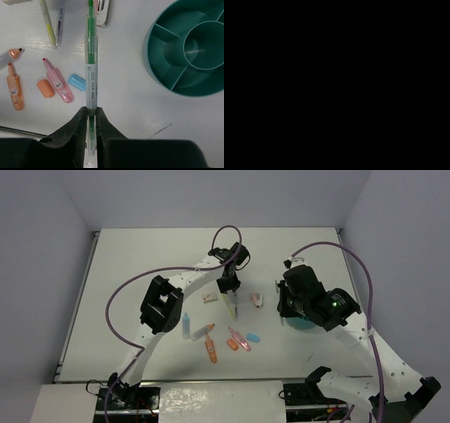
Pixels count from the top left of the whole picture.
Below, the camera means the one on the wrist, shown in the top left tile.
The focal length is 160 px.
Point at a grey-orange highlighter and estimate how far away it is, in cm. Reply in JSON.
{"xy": [3, 59], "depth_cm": 36.2}
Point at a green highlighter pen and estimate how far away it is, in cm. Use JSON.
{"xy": [91, 72], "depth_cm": 12.1}
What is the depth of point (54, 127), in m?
0.389
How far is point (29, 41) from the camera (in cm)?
35.8
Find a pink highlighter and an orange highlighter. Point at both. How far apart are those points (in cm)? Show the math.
Pink highlighter: at (57, 79), depth: about 35.2 cm
Orange highlighter: at (15, 87), depth: about 37.0 cm
Gap in the image plane: about 10.4 cm
Depth gap = 37.0 - 35.2 = 1.8 cm
Straight-line distance = sqrt(gap in the image plane^2 + depth gap^2) = sqrt(10.4^2 + 1.8^2) = 10.6 cm
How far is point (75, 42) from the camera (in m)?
0.344
